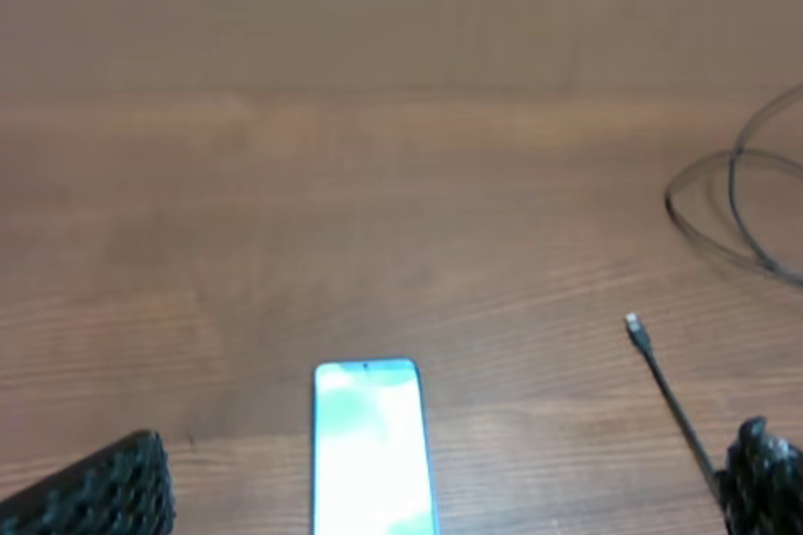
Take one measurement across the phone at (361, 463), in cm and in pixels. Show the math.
True size: about 7.5 cm
Edges: (314, 463), (428, 463)
Size in the image = 428 - 314 = 114 px
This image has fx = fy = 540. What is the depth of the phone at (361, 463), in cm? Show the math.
Depth = focal length * true size / size in the image = 540 * 7.5 / 114 = 35.5 cm
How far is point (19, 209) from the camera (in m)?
0.45
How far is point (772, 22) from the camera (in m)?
0.62
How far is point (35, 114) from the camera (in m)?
0.52
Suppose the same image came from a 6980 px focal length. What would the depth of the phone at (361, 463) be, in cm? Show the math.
Depth = focal length * true size / size in the image = 6980 * 7.5 / 114 = 459.2 cm
